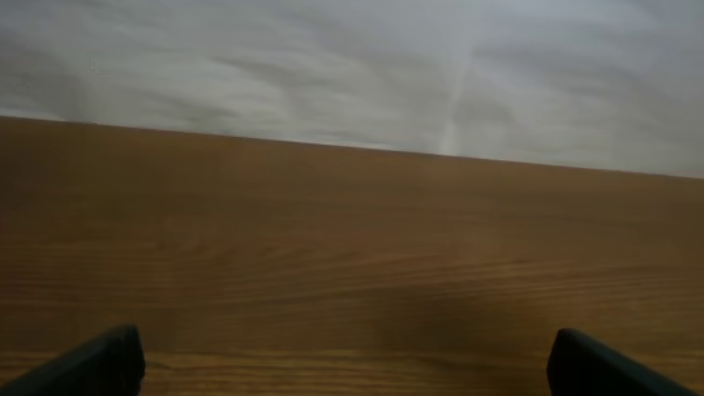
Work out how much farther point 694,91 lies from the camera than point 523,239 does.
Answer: 7.5 inches.
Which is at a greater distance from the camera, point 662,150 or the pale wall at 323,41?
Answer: Point 662,150.
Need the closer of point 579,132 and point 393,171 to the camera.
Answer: Point 393,171.
